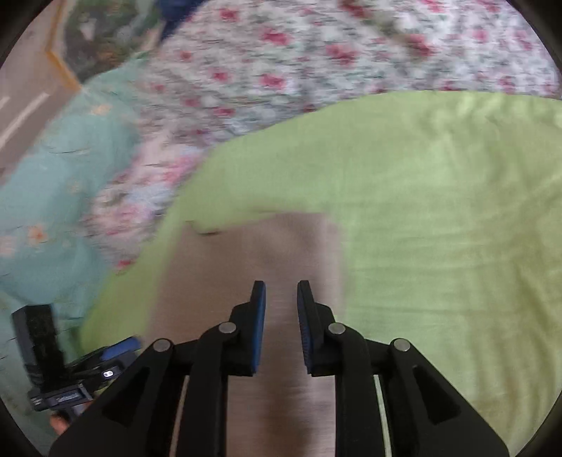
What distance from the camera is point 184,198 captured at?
17.98 inches

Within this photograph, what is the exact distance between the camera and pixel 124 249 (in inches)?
19.08

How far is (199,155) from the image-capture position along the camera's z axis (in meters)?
0.529

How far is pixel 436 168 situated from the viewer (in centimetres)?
19.1

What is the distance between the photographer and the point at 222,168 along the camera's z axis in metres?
0.429

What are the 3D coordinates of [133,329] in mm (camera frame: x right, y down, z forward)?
(-266, 177, 303)

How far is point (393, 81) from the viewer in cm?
27.1

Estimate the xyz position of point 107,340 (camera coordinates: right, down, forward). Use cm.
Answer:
(-37.3, 23.6, 31.8)

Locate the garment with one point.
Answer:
[245,253]

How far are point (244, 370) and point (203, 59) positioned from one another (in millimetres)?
507

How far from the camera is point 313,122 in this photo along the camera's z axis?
338 mm

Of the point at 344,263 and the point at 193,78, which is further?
the point at 193,78

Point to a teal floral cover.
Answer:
(46,196)

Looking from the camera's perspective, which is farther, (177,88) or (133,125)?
(133,125)

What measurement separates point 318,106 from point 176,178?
0.389 m

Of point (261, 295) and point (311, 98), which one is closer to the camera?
point (261, 295)

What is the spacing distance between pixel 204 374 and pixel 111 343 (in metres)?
0.453

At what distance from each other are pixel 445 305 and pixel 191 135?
65.5cm

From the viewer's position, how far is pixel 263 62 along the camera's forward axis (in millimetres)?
309
